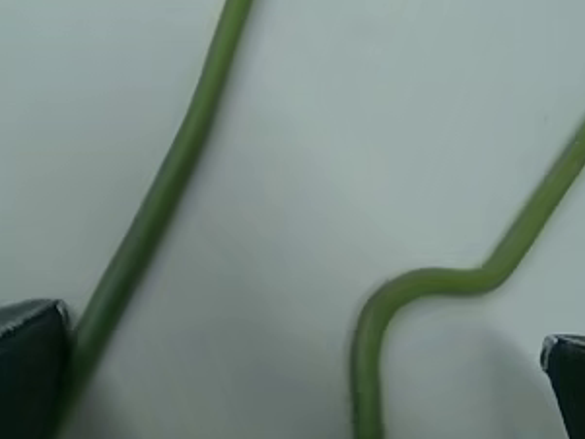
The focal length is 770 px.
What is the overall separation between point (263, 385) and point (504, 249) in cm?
4.7

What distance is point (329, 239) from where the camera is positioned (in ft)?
0.372

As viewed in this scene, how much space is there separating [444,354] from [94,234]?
53 mm

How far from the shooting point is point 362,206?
117 millimetres

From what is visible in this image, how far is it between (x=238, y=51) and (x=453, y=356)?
56mm

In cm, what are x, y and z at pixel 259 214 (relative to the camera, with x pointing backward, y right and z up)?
(-11.1, -0.5, 0.1)

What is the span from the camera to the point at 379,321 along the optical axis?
0.365 ft

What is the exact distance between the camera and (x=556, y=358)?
96 millimetres

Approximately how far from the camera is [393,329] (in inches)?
4.41

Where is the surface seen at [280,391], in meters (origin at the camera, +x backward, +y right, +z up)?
(-0.103, -0.002, -0.023)

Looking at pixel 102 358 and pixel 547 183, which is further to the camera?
pixel 547 183

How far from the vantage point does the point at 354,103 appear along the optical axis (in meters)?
0.123

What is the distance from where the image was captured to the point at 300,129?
118mm

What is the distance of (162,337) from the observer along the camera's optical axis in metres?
0.100

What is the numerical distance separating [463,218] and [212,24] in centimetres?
4.9
